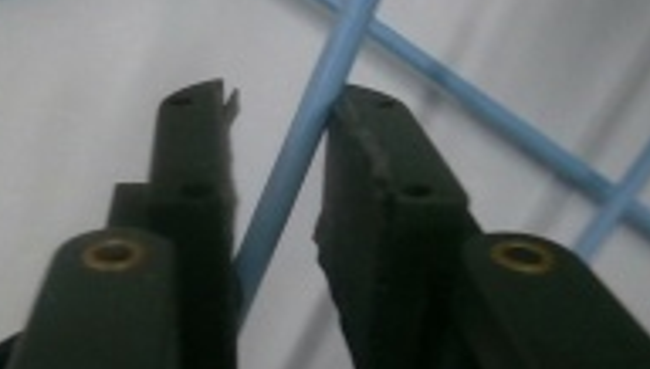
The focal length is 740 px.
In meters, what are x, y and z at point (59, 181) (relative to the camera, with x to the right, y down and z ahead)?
(-0.057, -0.001, 0.152)

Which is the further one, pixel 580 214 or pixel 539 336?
pixel 580 214

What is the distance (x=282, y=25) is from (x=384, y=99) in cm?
7.1

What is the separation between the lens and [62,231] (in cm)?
14.9

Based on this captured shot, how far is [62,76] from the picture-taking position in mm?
161

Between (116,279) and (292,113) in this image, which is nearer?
(116,279)

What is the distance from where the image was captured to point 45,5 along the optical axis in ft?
0.54

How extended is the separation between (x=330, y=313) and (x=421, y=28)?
7.3 cm

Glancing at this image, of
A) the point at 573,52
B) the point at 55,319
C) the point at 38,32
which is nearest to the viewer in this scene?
the point at 55,319

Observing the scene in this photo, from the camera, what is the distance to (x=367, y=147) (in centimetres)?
9.9

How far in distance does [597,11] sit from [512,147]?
0.150ft

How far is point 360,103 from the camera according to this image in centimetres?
11.2

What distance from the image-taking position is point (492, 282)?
0.08 metres

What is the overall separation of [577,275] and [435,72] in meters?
0.10

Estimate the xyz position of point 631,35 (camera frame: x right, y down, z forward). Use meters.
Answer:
(0.074, -0.036, 0.193)

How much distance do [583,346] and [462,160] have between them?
10.5cm

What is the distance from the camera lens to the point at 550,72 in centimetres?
18.5

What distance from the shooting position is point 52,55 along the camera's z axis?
16.2 cm

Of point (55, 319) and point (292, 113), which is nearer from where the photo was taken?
point (55, 319)

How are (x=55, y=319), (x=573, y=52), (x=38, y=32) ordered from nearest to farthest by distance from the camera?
(x=55, y=319)
(x=38, y=32)
(x=573, y=52)

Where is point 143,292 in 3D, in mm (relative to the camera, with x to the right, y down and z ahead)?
(-18, 11, 72)

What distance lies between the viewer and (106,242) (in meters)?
0.08

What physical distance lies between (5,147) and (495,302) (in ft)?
0.39
